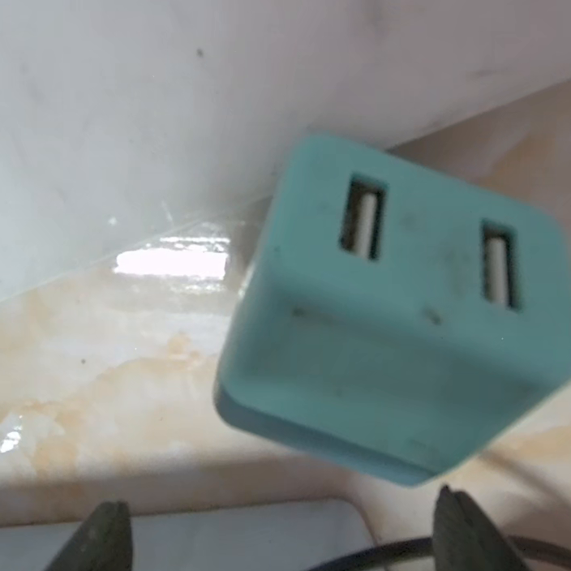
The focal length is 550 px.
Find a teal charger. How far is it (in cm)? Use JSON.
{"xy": [402, 337], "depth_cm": 6.7}
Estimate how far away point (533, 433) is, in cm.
11.6
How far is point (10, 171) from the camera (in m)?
0.10
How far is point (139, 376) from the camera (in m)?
0.13
